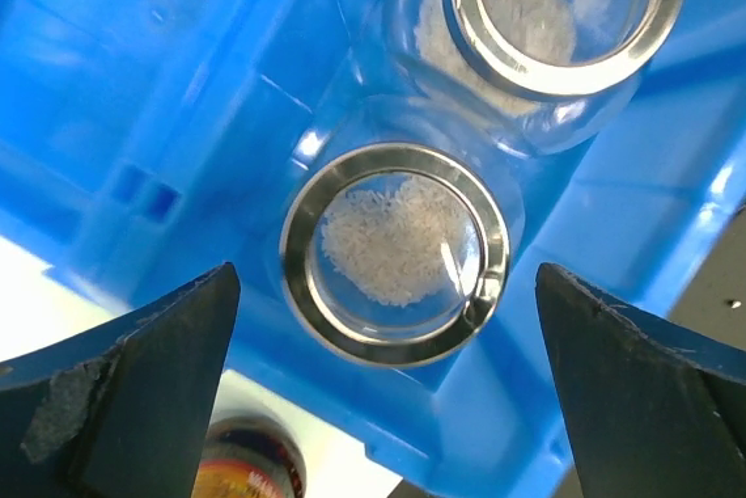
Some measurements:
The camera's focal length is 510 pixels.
the blue bin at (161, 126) approach depth from fingertips:
1 inch.
side offset from the gripper to the white-granule jar at (542, 1):
Right by 2 inches.
